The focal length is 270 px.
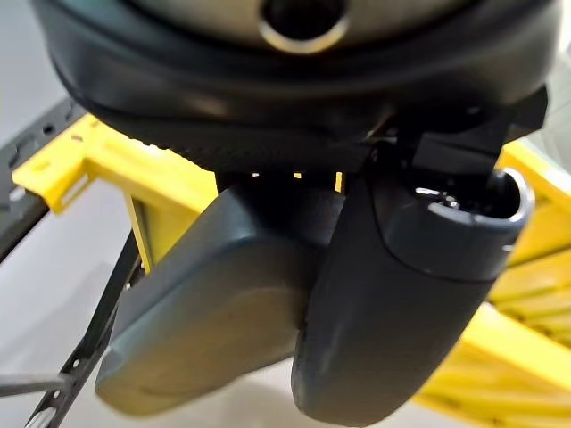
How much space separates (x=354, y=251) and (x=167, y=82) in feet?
0.167

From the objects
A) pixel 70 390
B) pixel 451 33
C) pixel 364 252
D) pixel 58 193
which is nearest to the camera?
pixel 451 33

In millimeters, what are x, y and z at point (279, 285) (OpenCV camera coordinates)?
(-6, 19, 84)

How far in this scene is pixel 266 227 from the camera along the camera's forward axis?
0.083m

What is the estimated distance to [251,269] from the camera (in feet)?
0.269

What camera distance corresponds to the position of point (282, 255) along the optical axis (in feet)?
0.264

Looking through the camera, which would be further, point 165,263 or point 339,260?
point 165,263

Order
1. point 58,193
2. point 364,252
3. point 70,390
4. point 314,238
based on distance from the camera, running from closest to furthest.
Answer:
point 364,252
point 314,238
point 58,193
point 70,390

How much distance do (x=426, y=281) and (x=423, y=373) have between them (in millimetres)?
32

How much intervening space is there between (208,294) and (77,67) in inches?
2.63

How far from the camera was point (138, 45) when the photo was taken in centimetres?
4.5

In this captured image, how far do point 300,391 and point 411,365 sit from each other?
4.0cm

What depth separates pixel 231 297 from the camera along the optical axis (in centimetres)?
8.7

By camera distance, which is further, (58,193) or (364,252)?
(58,193)

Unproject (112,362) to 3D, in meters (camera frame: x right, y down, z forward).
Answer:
(-0.086, 0.064, 0.124)

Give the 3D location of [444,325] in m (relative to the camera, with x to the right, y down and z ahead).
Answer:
(0.034, 0.024, 0.064)

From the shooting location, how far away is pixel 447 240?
0.052 metres

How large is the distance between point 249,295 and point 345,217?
42 mm

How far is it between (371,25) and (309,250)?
5.6cm

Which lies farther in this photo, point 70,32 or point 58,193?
point 58,193

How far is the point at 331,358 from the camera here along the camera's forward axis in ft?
0.251

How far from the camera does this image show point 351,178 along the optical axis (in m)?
0.097

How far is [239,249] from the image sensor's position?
0.266ft
